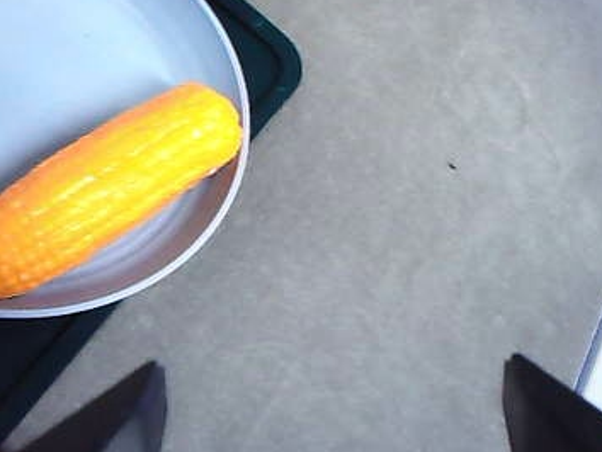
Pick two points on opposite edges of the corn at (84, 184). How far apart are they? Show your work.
Actual span: about 4.3 cm
Opposite edges: (61, 150), (119, 234)
Span in the image = sqrt((119 - 61)^2 + (234 - 150)^2) = 102 px
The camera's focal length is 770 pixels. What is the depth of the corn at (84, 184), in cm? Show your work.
Depth = focal length * actual span / span in the image = 770 * 4.3 / 102 = 32.5 cm
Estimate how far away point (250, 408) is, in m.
0.361
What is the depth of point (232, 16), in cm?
43.2
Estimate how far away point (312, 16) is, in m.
0.462
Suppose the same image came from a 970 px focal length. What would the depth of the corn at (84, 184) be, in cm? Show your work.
Depth = focal length * actual span / span in the image = 970 * 4.3 / 102 = 40.9 cm
